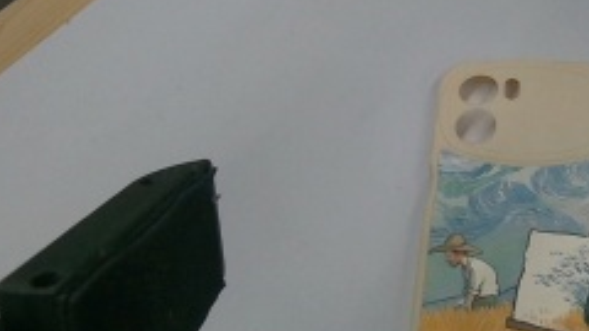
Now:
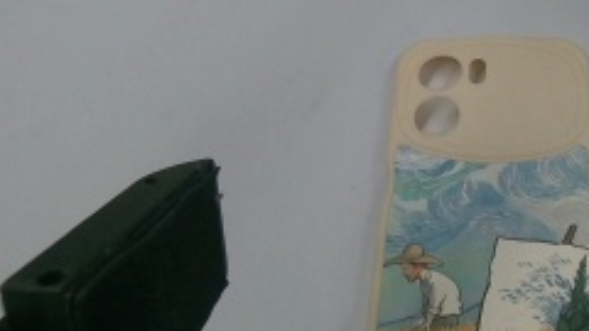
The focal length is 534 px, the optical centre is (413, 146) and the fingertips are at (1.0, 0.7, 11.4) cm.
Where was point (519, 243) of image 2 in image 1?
[550, 236]
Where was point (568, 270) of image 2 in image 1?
out of view
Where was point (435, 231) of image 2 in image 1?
[475, 224]
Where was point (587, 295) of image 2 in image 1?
out of view
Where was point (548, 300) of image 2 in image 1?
[577, 284]
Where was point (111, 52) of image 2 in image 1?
[179, 70]
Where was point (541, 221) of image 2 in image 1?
[570, 217]
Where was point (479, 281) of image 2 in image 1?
[515, 267]
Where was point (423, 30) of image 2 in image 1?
[461, 55]
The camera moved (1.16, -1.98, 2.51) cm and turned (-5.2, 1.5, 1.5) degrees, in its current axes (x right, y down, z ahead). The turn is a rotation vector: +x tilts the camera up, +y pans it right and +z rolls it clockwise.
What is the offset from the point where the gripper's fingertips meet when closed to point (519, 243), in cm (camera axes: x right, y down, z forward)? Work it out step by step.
Same point in image 1: (550, 236)
Lens distortion: small
Corrected for the turn = (550, 236) rotated by (5.2, -1.5, -1.5) degrees = (535, 183)
Shift in y = 183 − 243 = -60 px
Pixels from centre = 183 − 146 = 37 px
Depth = (focal length × move down − pixels from centre × move ahead) / shift = (534 × (-1.98) − 37 × 2.51) / (-60) = (-1057.32 − 92.87) / (-60) = -1150.19 / (-60) = 19.2 cm
Right of the camera = (x − centre x) × depth / focal length = (519 − 413) × 19.2 / 534 = 3.8 cm
Down from the camera = (y − centre y) × depth / focal length = (243 − 146) × 19.2 / 534 = 3.5 cm
From the fingertips = (right, down, depth) − fingertips = (3.8, 3.5, 19.2) − (1.0, 0.7, 11.4) = (2.8, 2.8, 7.8) cm
Between the fingers? no
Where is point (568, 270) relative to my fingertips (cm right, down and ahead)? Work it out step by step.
Same point in image 1: out of view, so can't triangulate
Depth by eye ≈ 18.3 cm
Right of the camera = (x − centre x) × depth / focal length = (568 − 413) × 18.3 / 534 = 5.3 cm
Down from the camera = (y − centre y) × depth / focal length = (270 − 146) × 18.3 / 534 = 4.2 cm
From the fingertips = (right, down, depth) − fingertips = (5.3, 4.2, 18.3) − (1.0, 0.7, 11.4) = (4.3, 3.5, 6.9) cm
Between the fingers? no
